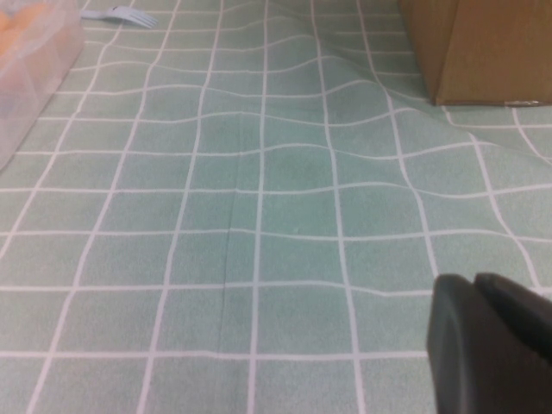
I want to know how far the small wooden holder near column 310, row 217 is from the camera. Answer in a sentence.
I don't see the small wooden holder anywhere in the frame.
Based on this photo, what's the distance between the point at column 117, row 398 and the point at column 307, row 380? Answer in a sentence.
Going straight from the point at column 117, row 398 to the point at column 307, row 380 covers 8.3 cm.
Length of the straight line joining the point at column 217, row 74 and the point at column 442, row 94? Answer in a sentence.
In the real scene, the point at column 217, row 74 and the point at column 442, row 94 are separated by 18.0 cm, point to point.
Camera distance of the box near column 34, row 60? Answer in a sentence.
Looking through the camera, the box near column 34, row 60 is about 38.8 cm away.
